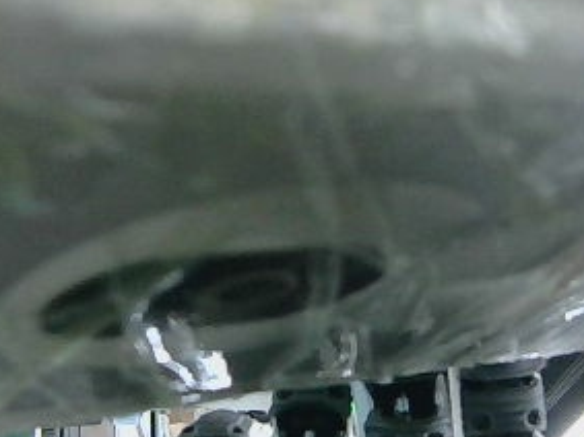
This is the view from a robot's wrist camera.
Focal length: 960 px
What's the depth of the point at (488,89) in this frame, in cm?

7.4 cm

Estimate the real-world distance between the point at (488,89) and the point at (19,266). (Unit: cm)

4.5 cm

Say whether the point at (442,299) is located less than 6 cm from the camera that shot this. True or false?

False

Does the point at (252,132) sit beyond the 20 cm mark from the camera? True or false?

False

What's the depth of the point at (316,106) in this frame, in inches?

2.9 in

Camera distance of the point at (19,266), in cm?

8.8 cm

